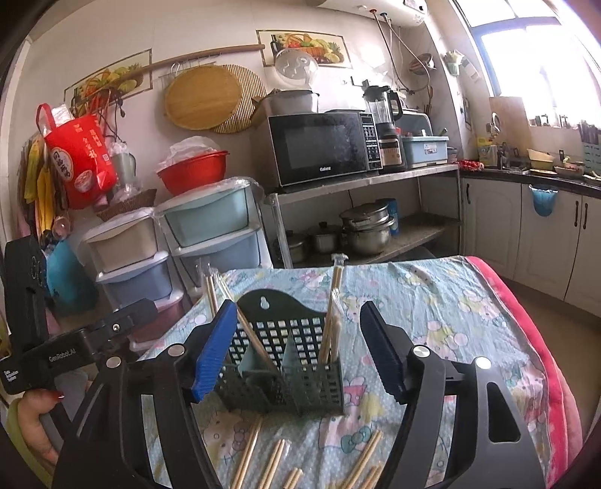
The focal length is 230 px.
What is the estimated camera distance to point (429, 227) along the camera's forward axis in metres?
1.211

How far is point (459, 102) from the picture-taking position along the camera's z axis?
3.768 feet

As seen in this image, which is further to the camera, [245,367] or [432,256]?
[432,256]

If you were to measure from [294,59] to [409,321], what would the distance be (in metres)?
1.286

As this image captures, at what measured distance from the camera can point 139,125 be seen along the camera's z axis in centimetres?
79.3

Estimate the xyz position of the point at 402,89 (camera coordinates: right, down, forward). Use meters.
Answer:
(0.751, -1.140, 1.256)

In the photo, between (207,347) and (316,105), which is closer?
(207,347)

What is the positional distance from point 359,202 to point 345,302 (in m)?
0.951

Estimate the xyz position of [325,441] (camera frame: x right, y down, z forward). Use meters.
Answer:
(0.033, 0.230, 0.201)

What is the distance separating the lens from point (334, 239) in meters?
1.115

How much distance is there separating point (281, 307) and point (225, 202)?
21.86 inches

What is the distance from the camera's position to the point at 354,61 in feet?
3.618

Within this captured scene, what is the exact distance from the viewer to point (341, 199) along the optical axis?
4.141 feet

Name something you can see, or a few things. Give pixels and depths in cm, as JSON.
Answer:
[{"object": "dark green perforated caddy", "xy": [312, 388], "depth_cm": 22.5}, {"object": "cartoon-print tablecloth", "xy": [470, 320], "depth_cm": 31.7}]

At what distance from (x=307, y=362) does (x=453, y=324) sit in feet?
0.875

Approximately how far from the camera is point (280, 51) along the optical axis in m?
0.935

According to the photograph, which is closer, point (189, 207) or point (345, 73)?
point (189, 207)

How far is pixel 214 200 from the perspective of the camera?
0.701 metres
